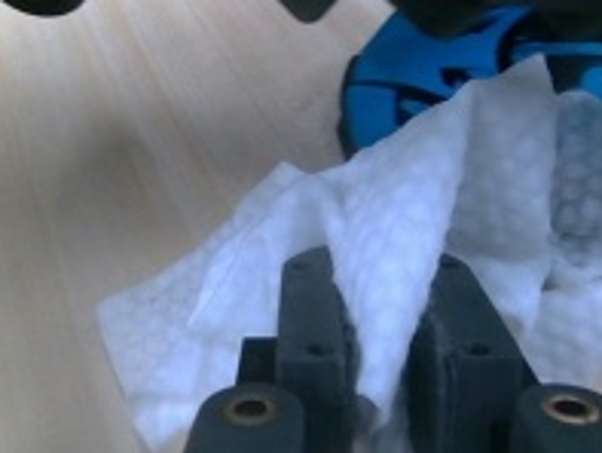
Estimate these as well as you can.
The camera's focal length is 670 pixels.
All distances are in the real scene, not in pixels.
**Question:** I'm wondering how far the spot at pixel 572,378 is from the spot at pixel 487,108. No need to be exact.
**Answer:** about 4 cm

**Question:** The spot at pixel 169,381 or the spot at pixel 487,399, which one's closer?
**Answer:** the spot at pixel 487,399

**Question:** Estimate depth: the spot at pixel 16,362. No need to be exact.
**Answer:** about 13 cm

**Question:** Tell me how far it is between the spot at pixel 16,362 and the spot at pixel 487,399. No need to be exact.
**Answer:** about 10 cm

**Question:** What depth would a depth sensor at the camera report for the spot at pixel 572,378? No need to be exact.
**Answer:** about 10 cm

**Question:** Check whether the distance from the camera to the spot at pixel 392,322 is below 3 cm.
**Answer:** no

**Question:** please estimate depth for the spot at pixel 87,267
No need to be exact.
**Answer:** about 14 cm

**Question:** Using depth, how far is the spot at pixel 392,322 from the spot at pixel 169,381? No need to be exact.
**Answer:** about 5 cm

